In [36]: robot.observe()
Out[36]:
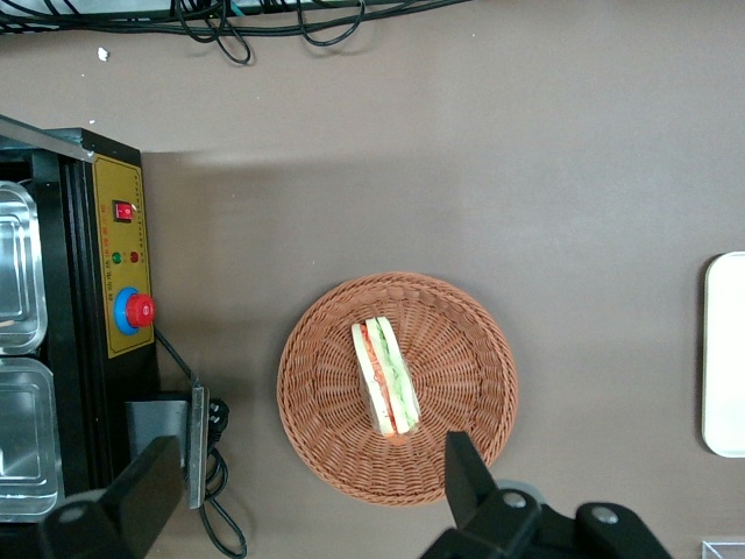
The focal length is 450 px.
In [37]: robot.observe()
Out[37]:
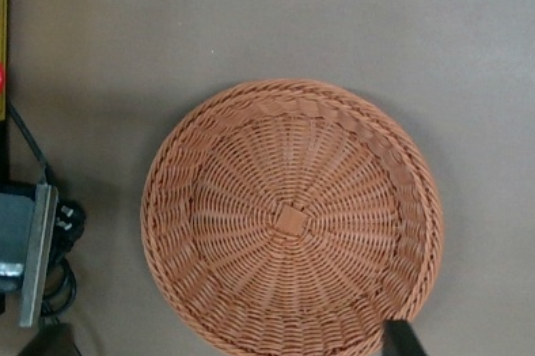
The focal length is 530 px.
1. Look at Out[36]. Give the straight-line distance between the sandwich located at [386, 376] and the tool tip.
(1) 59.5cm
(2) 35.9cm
2
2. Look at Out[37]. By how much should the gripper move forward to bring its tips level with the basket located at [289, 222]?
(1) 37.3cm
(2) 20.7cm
1
